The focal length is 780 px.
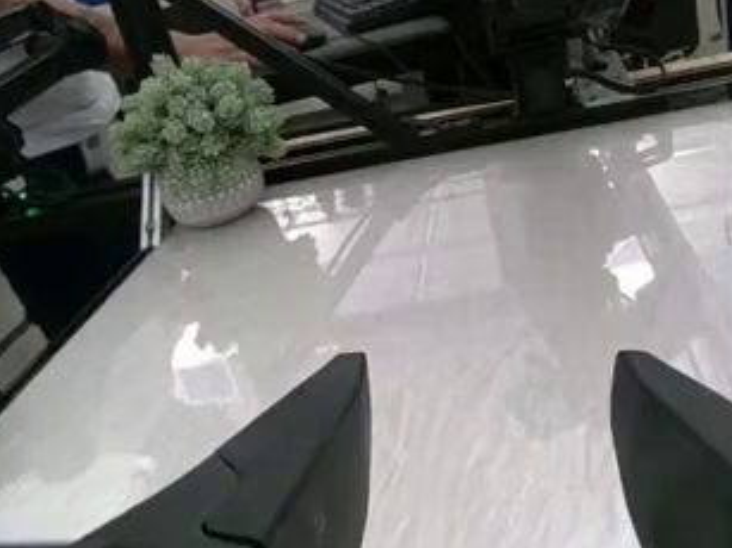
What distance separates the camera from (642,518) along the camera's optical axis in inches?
3.59

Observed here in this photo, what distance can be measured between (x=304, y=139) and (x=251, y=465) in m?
0.845

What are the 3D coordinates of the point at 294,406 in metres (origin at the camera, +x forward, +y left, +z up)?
(0.085, 0.008, -0.014)

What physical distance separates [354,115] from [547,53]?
213 millimetres

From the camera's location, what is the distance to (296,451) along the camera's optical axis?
0.243ft

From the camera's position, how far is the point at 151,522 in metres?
0.062

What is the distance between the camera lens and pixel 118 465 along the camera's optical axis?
0.424 meters

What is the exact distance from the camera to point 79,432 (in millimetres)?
468

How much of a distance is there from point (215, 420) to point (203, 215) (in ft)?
1.083

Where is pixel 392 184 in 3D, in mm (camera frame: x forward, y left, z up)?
(700, -25, 81)

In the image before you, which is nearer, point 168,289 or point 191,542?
point 191,542

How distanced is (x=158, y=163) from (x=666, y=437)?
675 mm

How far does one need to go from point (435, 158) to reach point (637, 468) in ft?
2.172

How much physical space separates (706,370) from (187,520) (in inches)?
13.51

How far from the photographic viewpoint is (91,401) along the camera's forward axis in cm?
49.7

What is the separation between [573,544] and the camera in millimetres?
277

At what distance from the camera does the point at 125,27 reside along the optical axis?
734 millimetres

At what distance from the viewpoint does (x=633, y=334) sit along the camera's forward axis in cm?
39.7

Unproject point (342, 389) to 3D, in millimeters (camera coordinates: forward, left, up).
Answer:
(91, 3, -14)

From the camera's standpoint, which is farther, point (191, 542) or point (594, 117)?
point (594, 117)
